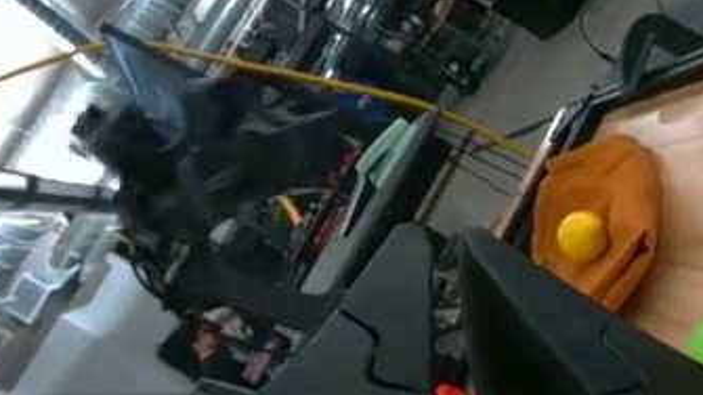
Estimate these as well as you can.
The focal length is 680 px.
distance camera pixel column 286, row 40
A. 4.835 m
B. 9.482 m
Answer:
A. 4.835 m
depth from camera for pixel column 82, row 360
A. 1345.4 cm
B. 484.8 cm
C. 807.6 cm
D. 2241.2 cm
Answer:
B. 484.8 cm
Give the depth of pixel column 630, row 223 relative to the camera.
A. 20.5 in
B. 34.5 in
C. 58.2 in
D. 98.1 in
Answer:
A. 20.5 in
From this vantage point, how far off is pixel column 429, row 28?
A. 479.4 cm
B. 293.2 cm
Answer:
A. 479.4 cm
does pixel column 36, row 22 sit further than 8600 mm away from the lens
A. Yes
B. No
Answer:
B. No
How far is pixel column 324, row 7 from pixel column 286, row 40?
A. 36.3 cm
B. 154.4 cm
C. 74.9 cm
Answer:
A. 36.3 cm
